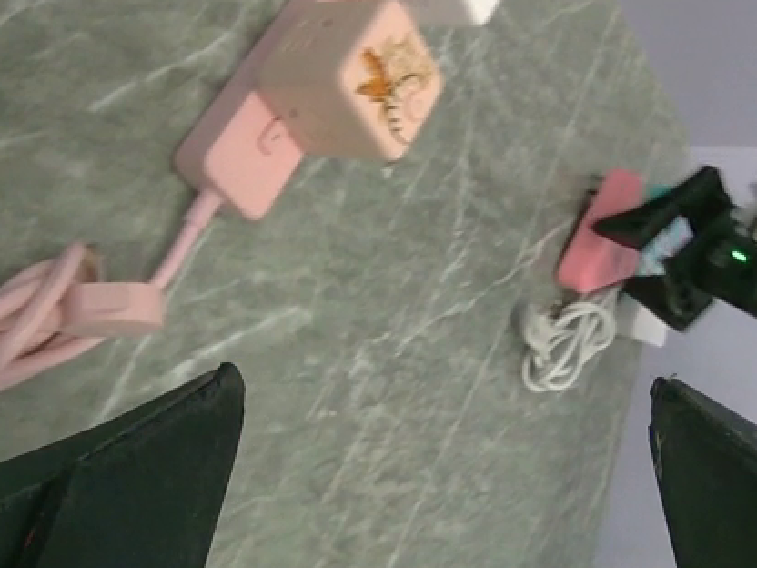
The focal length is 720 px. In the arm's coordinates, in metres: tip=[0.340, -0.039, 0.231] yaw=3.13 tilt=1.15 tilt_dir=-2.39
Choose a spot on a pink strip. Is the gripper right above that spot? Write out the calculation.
Pink strip: at (248, 155)
Spot straight below the gripper: (6, 296)
Gap right in the picture: about 0.114 m
Gap up in the picture: about 0.048 m
Picture right, in the arm's axes = (cos(yaw), sin(yaw)) = (cos(3.13), sin(3.13)) = (-1.000, 0.012)
Picture up, in the arm's axes = (-sin(yaw), cos(yaw)) = (-0.012, -1.000)
Move = gap right * picture right + gap up * picture up = 0.114 * (-1.000, 0.012) + 0.048 * (-0.012, -1.000) = (-0.115, -0.047) m
Target = tip + move = (0.340, -0.039) + (-0.115, -0.047) = (0.225, -0.086) m
Length of the move = sqrt((-0.115)^2 + (-0.047)^2) = 0.124 m
Lined up (within 0.02 m)? 0.124 >= 0.02, so no
